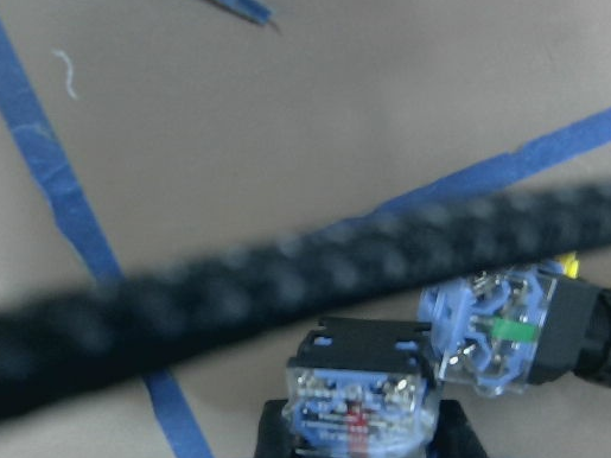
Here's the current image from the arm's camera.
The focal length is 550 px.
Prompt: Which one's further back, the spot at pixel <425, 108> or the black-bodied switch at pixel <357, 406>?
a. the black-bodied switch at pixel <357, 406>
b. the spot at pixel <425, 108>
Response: b

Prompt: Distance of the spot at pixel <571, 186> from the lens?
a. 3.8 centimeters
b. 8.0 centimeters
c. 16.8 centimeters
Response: c

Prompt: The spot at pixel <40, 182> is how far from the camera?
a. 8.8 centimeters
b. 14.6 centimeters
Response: b

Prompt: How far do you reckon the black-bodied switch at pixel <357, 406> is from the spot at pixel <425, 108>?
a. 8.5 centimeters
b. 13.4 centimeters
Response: a

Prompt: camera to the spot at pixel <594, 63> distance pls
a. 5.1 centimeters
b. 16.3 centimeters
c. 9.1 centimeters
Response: b

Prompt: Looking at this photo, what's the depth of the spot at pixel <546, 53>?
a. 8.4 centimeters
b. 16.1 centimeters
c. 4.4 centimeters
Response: b

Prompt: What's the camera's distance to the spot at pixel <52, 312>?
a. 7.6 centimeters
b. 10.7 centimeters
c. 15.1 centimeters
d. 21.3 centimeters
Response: c

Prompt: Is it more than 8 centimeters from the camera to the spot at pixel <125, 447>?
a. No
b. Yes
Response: b

